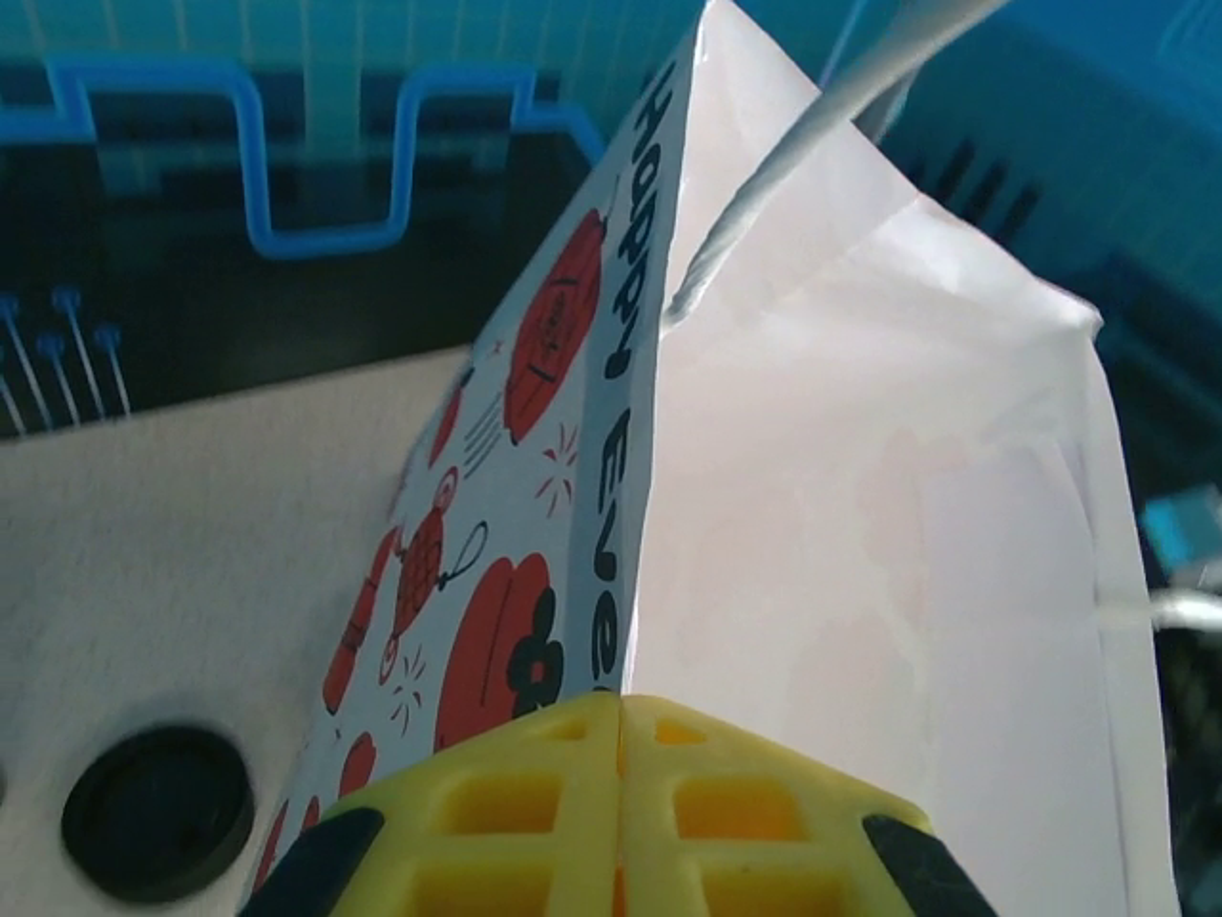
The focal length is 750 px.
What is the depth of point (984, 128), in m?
0.77
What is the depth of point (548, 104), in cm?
64.2
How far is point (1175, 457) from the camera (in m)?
0.70
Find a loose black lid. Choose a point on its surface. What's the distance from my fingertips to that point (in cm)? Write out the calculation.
Where the fingertips would meet: pixel (620, 730), depth ≈ 9.3 cm
Loose black lid: pixel (159, 810), depth ≈ 42.1 cm
Forward = object depth - fingertip depth = 42.1 - 9.3 = 32.8 cm
Right of the fingertips ≈ -26.0 cm
Down from the fingertips ≈ 16.8 cm
Distance = √(forward² + right² + down²) = √(32.8² + (-26.0)² + 16.8²) = 45.1 cm
